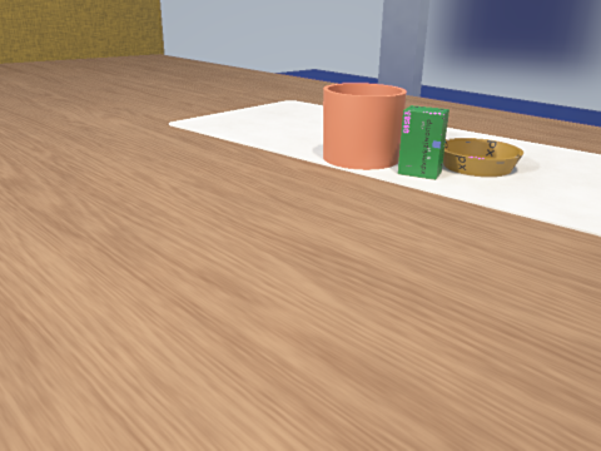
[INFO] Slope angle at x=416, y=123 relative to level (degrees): 90°
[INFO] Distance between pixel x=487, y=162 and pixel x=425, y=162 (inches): 2.0 in
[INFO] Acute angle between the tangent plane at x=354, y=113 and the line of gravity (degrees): 1°
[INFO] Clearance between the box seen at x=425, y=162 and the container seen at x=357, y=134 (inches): 0.3 in
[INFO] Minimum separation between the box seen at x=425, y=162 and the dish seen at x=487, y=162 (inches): 0.2 in
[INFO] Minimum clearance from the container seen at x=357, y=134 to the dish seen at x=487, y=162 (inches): 1.3 in
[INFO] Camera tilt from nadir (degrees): 67°
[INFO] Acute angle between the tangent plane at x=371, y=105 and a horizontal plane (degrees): 90°
